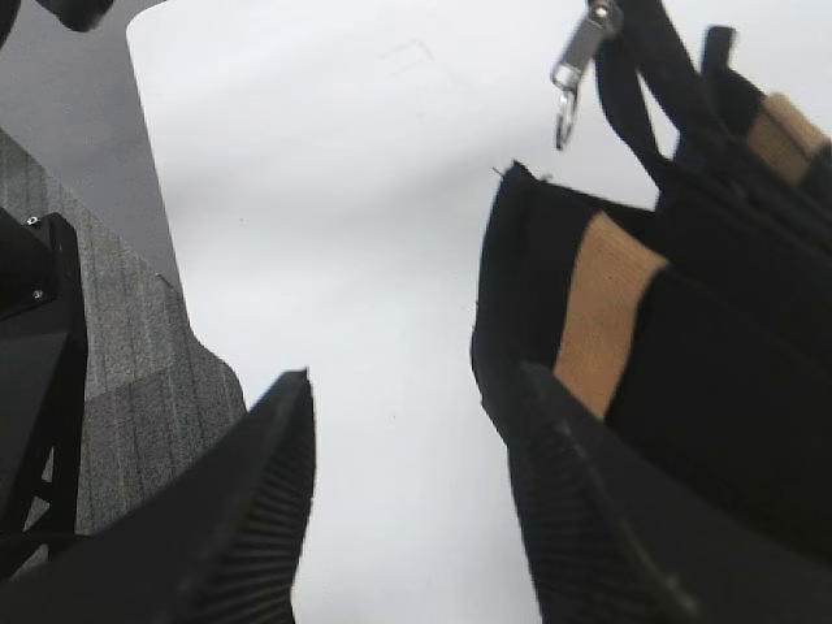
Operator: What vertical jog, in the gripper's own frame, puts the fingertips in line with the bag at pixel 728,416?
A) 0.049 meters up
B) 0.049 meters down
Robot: B)
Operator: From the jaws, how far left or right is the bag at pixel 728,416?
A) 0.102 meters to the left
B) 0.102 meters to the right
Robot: B)
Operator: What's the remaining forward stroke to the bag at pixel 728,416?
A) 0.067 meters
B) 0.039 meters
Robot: A)
